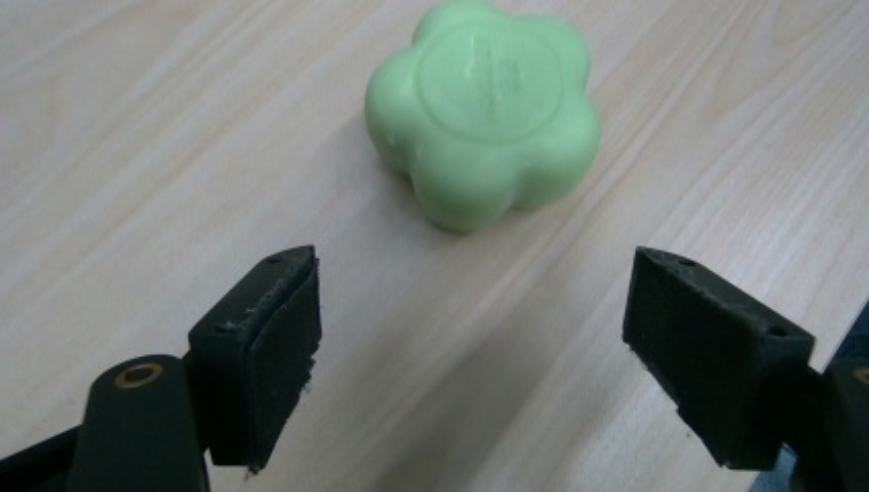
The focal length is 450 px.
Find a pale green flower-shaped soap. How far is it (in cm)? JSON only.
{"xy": [480, 117], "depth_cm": 11.2}
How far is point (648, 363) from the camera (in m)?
0.090
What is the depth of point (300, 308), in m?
0.082
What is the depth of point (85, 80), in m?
0.159
